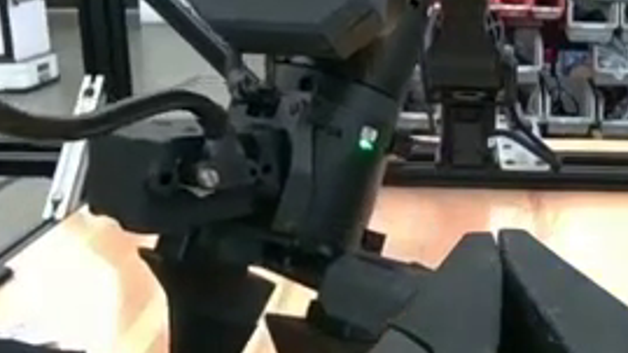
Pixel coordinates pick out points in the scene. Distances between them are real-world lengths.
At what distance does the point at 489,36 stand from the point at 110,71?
1.224 feet

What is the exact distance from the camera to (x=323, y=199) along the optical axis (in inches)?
11.12

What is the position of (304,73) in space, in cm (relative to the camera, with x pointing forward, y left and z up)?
(28.2, 0.2, 3.8)

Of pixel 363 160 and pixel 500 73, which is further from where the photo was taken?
pixel 500 73

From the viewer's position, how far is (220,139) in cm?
25.9

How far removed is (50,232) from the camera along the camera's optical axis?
68.0 centimetres

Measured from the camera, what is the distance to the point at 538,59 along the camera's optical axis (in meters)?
2.258

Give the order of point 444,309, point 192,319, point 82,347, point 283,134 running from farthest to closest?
point 82,347, point 192,319, point 283,134, point 444,309

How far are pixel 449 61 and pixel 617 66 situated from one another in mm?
1695

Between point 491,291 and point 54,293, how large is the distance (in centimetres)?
53.6

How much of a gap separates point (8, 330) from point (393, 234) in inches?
11.55

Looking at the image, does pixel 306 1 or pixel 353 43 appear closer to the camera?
pixel 306 1

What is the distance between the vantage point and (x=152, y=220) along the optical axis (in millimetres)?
261

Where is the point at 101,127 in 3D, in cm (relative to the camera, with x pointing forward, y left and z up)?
(25.4, 6.7, 1.6)

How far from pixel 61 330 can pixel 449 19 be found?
0.390 metres

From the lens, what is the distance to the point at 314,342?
255 mm

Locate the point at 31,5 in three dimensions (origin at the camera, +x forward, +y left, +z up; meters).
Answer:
(5.086, 1.788, 1.104)

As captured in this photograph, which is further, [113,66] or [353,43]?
[113,66]

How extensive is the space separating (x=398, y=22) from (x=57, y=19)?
566.3 centimetres

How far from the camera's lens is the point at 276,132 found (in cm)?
27.7

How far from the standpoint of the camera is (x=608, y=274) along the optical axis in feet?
1.801

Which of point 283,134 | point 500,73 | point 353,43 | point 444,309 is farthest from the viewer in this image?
point 500,73

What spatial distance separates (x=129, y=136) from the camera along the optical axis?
0.840 ft
